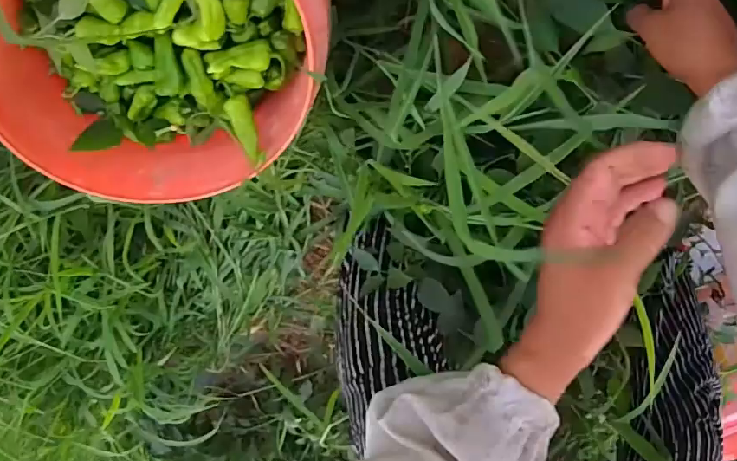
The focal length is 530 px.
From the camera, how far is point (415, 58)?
15.46 inches

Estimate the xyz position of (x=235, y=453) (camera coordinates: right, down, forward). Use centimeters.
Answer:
(-29.1, 46.0, 103.1)

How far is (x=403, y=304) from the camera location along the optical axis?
0.528 m

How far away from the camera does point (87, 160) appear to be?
1.499 feet

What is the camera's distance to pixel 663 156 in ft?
0.964

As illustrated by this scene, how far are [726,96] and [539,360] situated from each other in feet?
0.655

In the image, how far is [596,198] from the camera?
0.931 ft

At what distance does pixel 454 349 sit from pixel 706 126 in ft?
1.207

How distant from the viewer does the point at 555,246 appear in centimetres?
29.1

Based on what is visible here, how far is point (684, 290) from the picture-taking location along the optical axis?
598 millimetres

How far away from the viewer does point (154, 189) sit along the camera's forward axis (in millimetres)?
474

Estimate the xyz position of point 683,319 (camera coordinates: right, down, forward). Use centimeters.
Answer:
(39.5, 10.8, 58.1)

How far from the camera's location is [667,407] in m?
0.501

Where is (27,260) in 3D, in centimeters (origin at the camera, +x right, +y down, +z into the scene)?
(-47.2, 3.1, 62.3)
